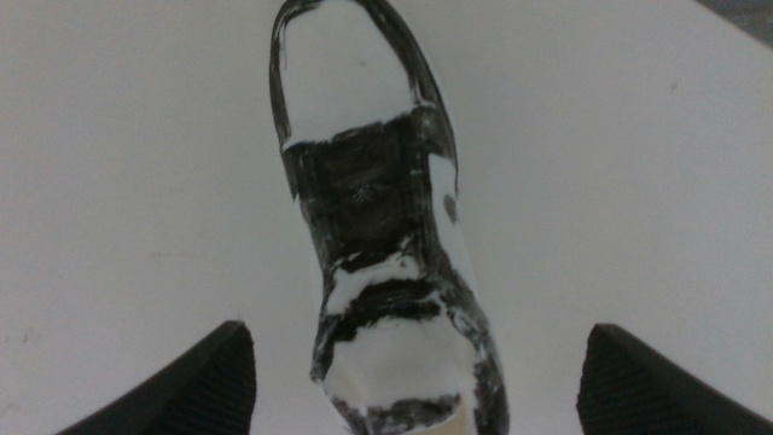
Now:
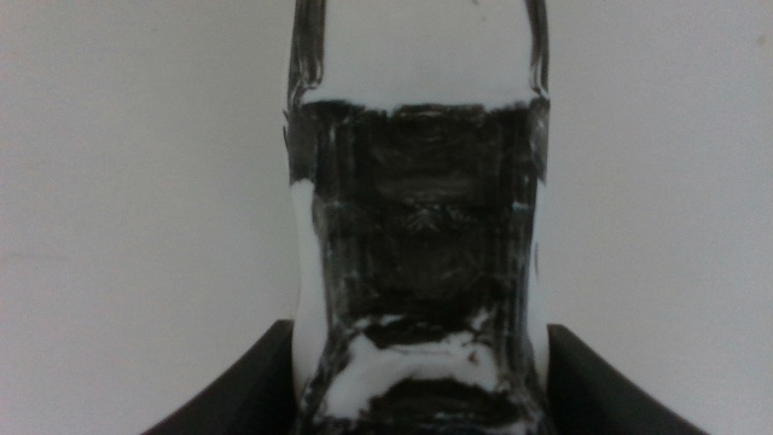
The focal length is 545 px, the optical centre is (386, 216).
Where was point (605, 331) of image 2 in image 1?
[589, 307]
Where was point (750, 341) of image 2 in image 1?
[706, 313]
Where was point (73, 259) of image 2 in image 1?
[189, 258]
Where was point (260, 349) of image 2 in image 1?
on the gripper
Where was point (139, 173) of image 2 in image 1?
[237, 194]
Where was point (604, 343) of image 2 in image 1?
[588, 317]
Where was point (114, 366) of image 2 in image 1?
hidden
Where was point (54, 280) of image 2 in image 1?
[175, 275]
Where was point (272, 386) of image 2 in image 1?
on the gripper
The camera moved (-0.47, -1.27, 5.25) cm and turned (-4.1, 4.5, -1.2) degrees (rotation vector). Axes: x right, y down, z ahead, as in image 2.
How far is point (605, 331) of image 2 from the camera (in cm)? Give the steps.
In image 1: (589, 307)
Lens distortion: small
Corrected for the turn = (589, 307) rotated by (4.1, -4.5, 1.2) degrees = (538, 269)
Shift in x = 538 - 605 = -67 px
Pixels from centre = 538 - 386 = 152 px
Depth = (focal length * move right - pixels from centre * move ahead) / shift = (545 * (-0.47) - 152 * 5.25) / (-67) = (-256.15 - 798) / (-67) = -1054.15 / (-67) = 15.7 cm
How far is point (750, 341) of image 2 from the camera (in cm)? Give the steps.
In image 1: (706, 313)
Lens distortion: small
Corrected for the turn = (706, 313) rotated by (4.1, -4.5, 1.2) degrees = (646, 276)
Shift in x = 646 - 750 = -104 px
Pixels from centre = 646 - 386 = 260 px
Depth = (focal length * move right - pixels from centre * move ahead) / shift = (545 * (-0.47) - 260 * 5.25) / (-104) = (-256.15 - 1365) / (-104) = -1621.15 / (-104) = 15.6 cm
